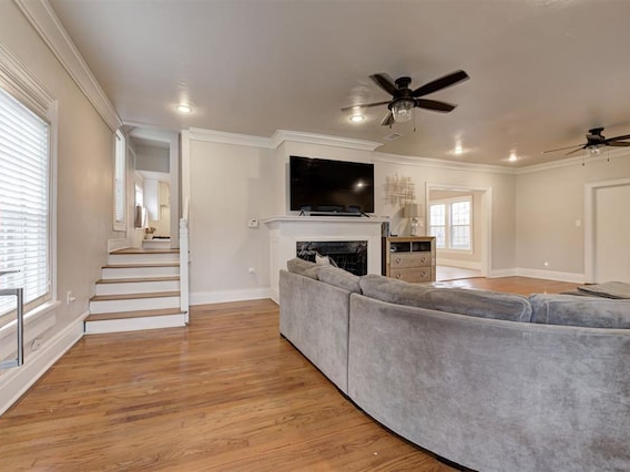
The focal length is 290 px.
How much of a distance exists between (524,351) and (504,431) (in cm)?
35

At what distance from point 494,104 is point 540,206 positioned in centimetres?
442

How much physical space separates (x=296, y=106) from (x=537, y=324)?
3242mm

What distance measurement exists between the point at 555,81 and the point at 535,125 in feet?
4.65

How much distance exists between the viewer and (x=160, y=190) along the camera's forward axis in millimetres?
7980

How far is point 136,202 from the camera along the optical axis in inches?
246

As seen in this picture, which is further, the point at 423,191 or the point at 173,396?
the point at 423,191

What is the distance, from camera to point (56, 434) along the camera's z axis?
5.01ft

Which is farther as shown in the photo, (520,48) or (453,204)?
(453,204)

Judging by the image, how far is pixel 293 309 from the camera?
267cm

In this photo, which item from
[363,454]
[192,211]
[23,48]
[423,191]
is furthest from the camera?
[423,191]

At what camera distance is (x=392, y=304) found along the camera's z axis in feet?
5.27

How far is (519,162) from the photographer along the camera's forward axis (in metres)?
6.48

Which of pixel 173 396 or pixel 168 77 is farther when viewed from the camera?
pixel 168 77

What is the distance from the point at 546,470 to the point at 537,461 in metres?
0.04

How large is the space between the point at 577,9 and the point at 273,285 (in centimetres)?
424

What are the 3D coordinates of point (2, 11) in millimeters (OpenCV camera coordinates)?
(-1853, -1330, 1668)

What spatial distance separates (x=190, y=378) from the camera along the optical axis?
2.15m

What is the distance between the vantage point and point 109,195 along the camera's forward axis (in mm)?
3825

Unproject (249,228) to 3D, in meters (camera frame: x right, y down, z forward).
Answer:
(-1.08, -0.12, 4.71)

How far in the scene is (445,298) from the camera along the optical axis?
145 centimetres

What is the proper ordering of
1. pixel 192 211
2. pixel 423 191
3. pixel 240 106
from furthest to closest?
1. pixel 423 191
2. pixel 192 211
3. pixel 240 106

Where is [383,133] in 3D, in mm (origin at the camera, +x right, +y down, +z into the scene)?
(1035, -1577, 4569)
